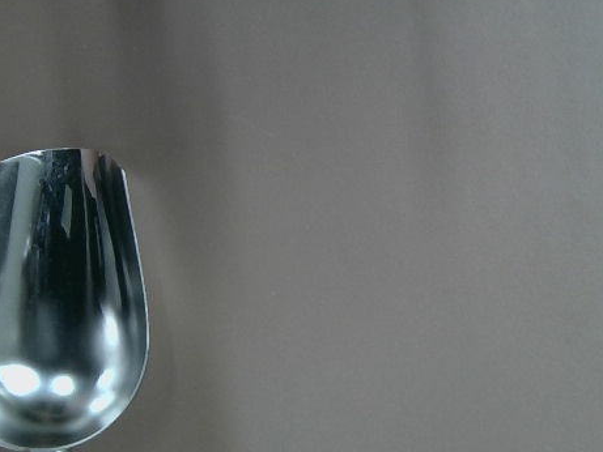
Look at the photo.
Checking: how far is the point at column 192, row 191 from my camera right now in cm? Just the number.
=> 33.1
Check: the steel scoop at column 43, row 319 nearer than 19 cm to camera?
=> No.
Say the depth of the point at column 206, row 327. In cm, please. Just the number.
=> 33.3
